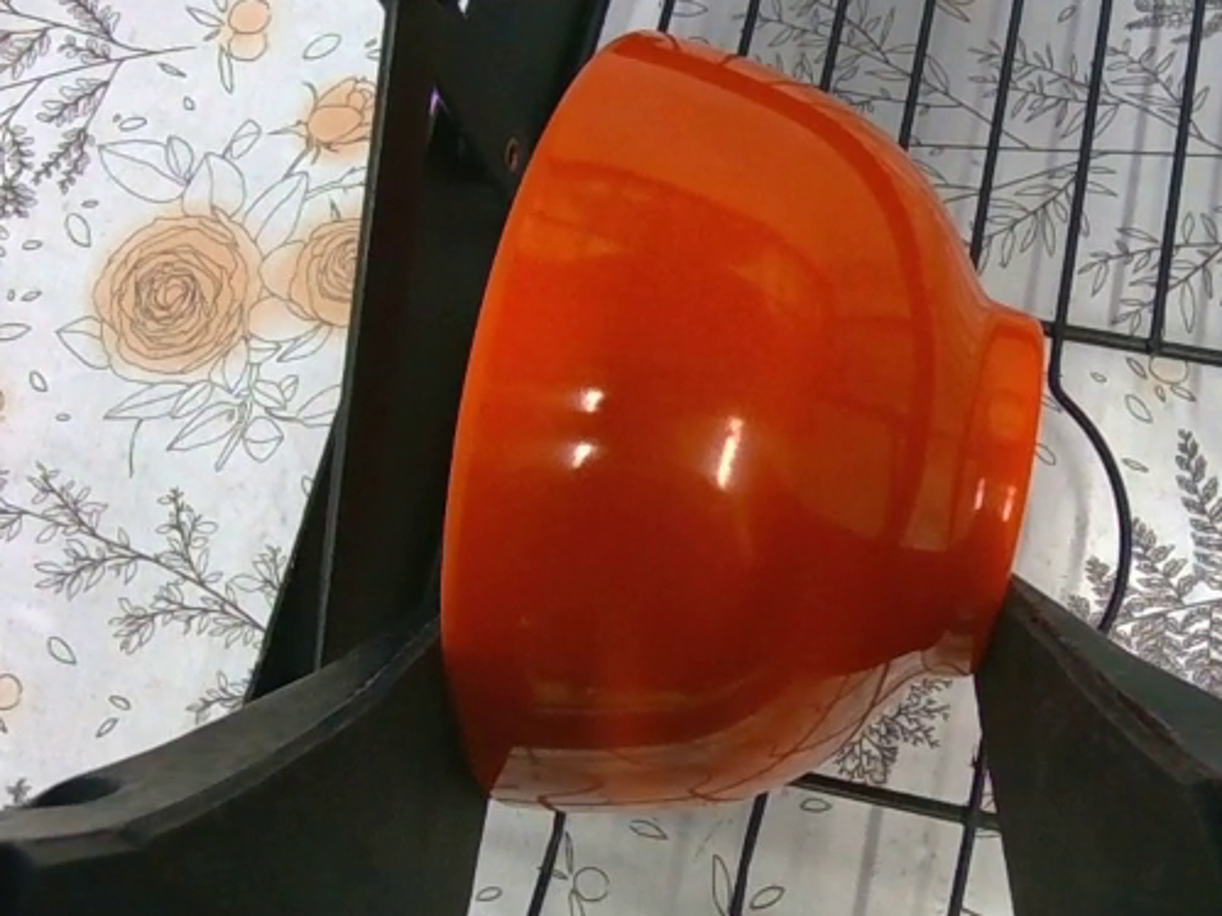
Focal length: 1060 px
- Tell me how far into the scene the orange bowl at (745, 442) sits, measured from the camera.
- Roughly 10.3 cm
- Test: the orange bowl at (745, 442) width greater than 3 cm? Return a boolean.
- True
